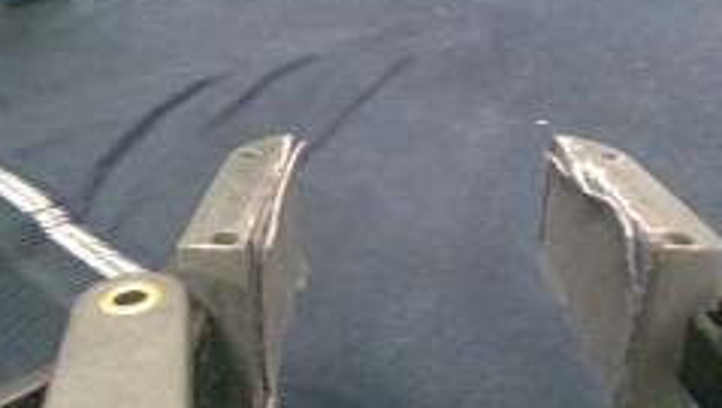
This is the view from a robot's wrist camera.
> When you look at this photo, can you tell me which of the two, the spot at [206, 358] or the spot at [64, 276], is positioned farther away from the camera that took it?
the spot at [64, 276]
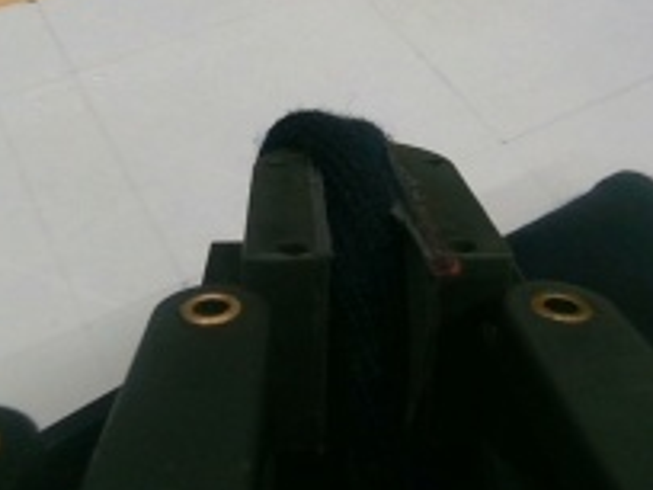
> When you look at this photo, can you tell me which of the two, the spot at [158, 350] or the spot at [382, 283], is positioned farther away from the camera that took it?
the spot at [382, 283]
